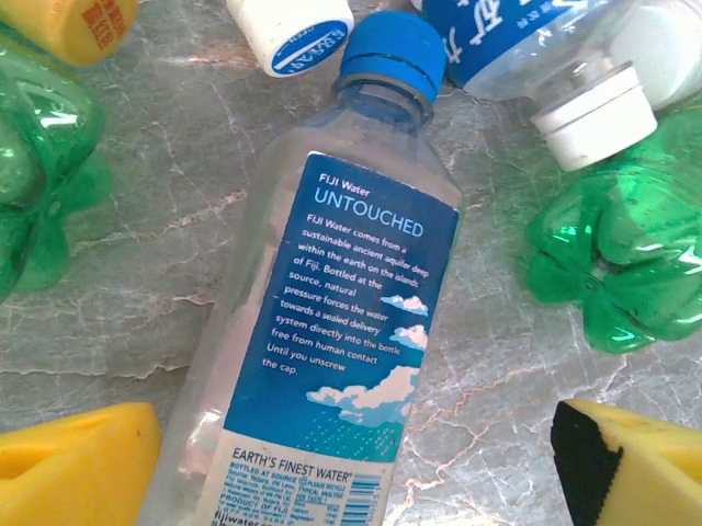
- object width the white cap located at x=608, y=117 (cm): 2.1
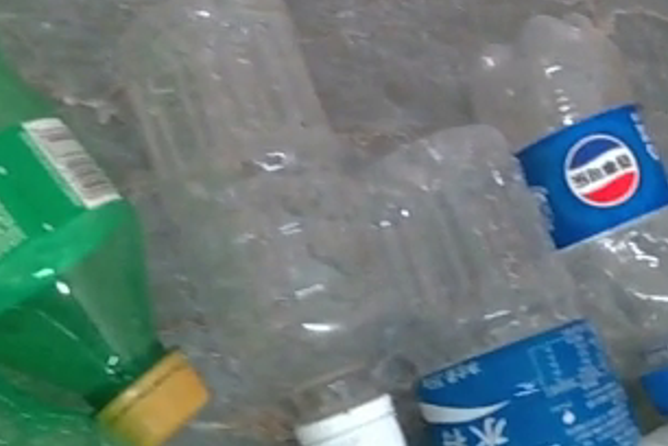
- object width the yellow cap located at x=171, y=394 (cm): 1.8
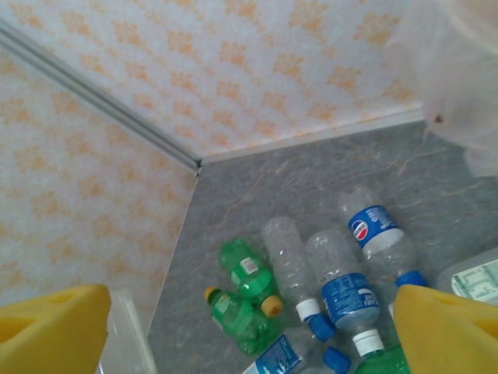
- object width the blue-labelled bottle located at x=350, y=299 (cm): 5.9
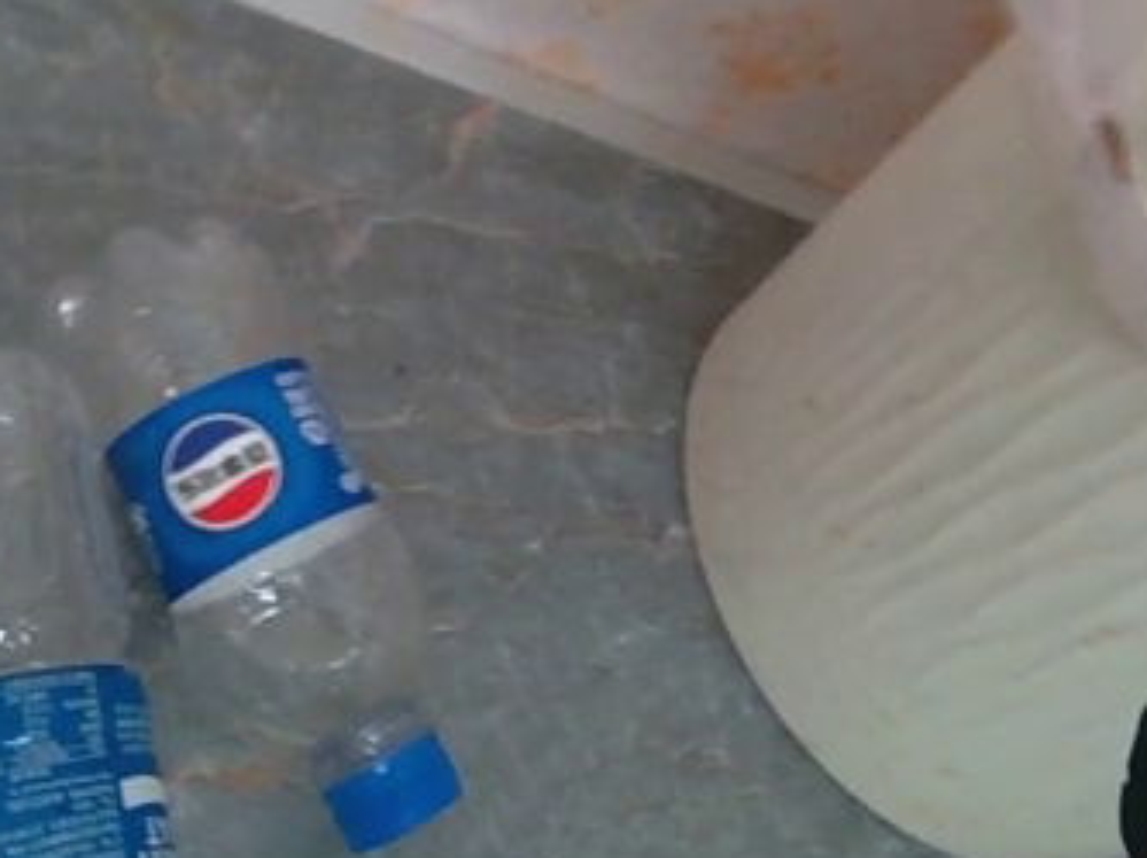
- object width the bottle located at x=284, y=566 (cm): 5.3
